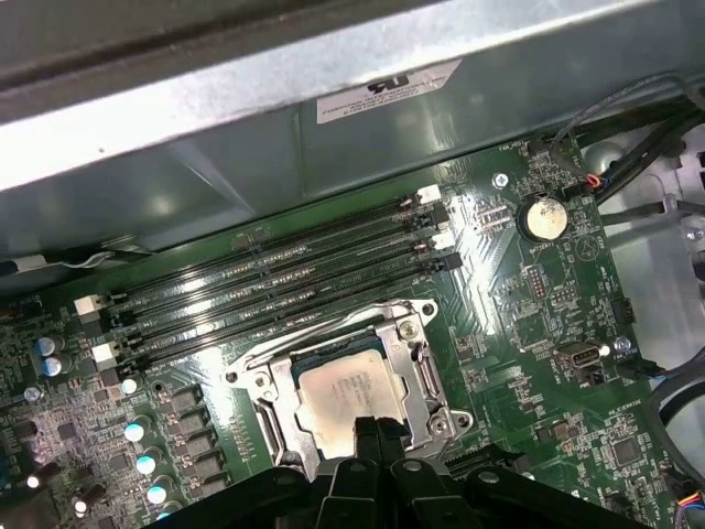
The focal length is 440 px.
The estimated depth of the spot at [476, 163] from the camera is 20.5 cm.
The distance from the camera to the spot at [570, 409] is 21.2 cm.
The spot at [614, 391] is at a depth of 21.4 cm.
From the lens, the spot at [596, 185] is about 19.2 cm away.
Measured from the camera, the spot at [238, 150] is 9.7 cm away.
